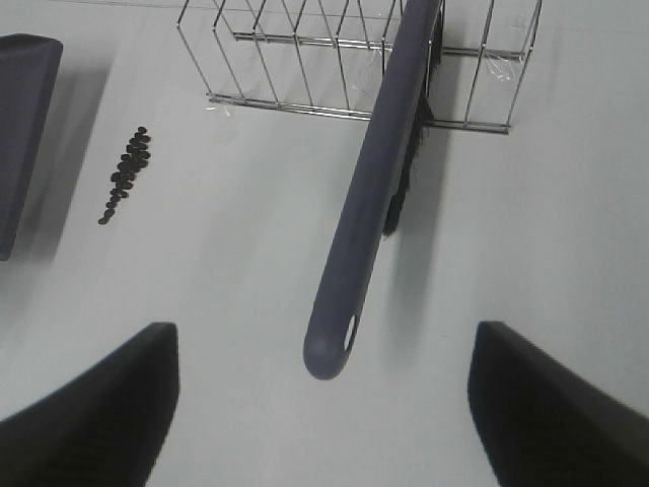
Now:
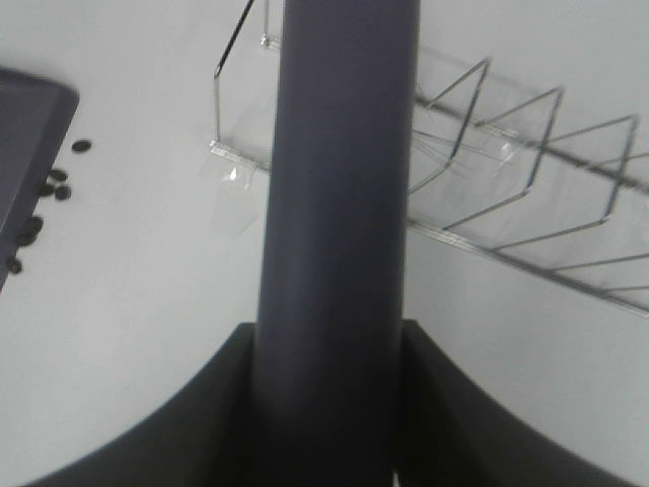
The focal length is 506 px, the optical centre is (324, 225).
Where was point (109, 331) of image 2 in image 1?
[153, 198]
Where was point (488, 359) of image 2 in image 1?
hidden
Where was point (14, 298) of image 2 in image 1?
[103, 191]
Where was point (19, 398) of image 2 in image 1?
[110, 241]
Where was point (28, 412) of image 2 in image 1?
[115, 248]
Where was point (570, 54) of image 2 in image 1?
out of view
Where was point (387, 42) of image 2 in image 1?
out of view
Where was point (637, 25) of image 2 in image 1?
out of view
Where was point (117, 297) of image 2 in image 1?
[156, 180]
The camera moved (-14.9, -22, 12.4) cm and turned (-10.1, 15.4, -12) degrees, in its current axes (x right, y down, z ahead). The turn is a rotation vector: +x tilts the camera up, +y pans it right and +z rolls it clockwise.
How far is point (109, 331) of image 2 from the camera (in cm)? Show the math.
In image 1: (153, 198)
Lens distortion: small
Corrected for the turn = (153, 198) rotated by (10.1, -15.4, 12) degrees = (-5, 38)
Parallax in y = 38 - 331 = -293 px
Pixels from centre = 38 - 225 = -187 px
Depth = (focal length * move down - pixels from centre * move ahead) / parallax = (506 * (-22) - (-187) * 12.4) / (-293) = (-11132 - (-2318.8)) / (-293) = -8813.2 / (-293) = 30.1 cm
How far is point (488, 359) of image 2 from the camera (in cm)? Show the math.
In image 1: hidden, so can't triangulate
Depth by eye ~ 33.5 cm
